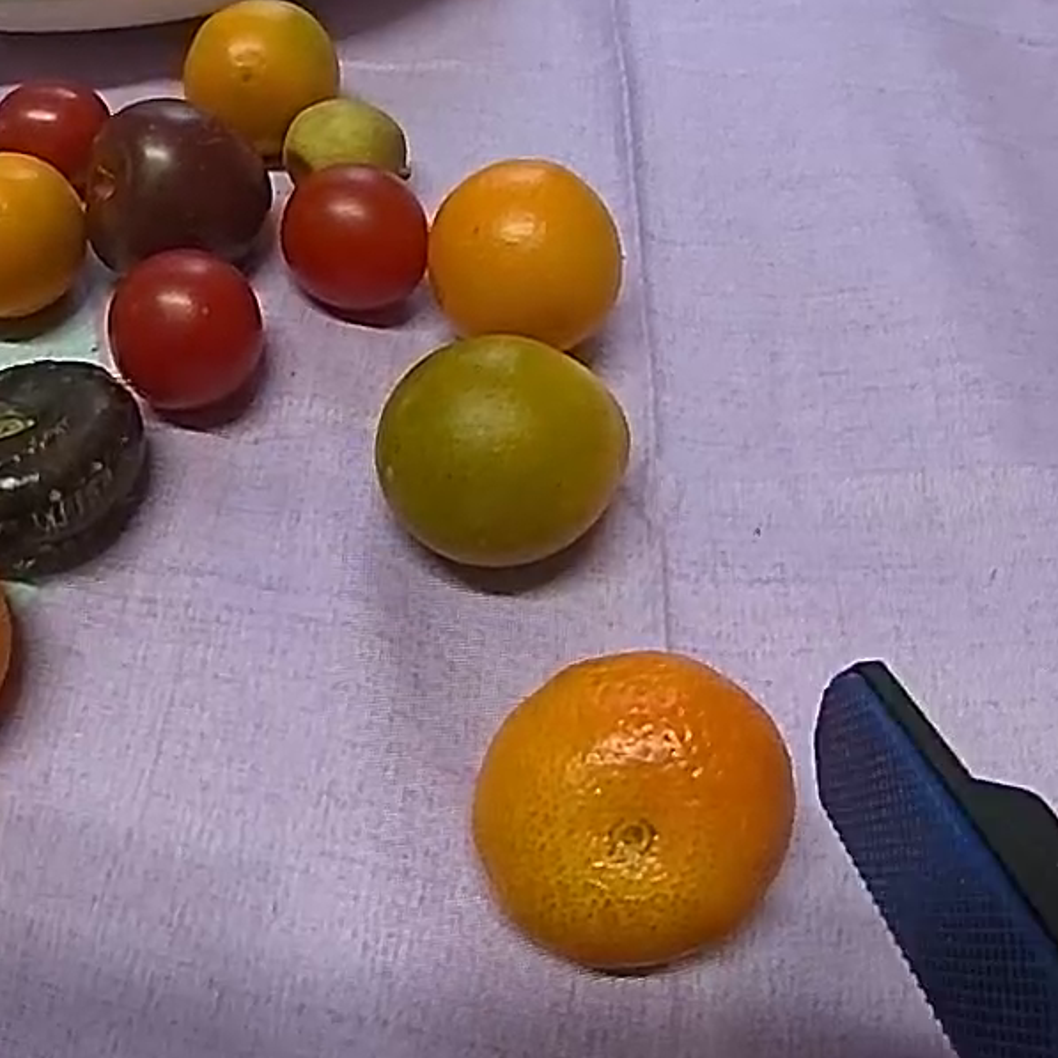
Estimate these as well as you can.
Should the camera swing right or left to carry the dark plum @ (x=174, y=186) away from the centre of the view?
right
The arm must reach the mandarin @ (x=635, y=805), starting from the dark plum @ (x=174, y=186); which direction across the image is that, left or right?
right
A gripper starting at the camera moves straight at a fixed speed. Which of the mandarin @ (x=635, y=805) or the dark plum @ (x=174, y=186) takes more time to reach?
the dark plum
